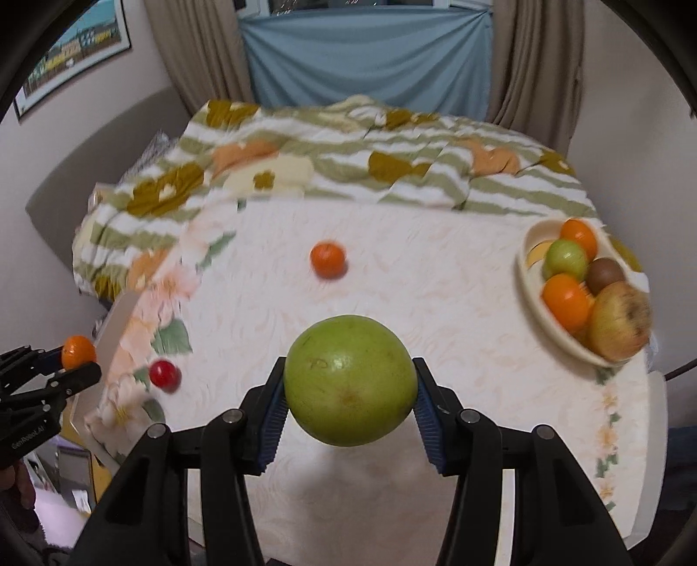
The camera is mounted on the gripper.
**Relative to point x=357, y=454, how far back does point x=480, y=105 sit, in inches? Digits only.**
33.9

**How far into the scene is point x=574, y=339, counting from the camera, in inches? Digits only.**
7.4

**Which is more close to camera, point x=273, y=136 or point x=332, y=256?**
point x=332, y=256

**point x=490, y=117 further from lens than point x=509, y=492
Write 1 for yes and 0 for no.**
1

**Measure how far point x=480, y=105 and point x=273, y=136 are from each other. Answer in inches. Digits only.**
44.1

